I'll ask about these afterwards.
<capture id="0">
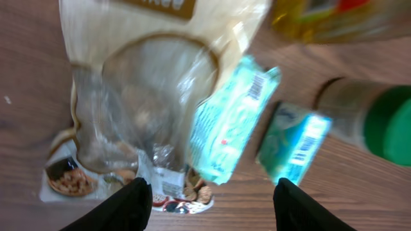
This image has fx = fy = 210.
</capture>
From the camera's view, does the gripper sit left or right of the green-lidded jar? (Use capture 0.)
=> left
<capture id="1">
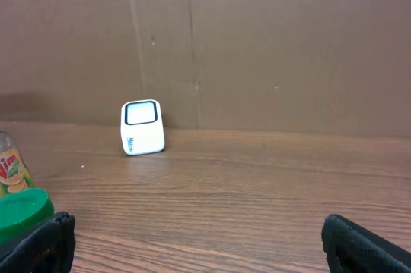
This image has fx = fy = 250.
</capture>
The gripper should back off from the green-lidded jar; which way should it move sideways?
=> right
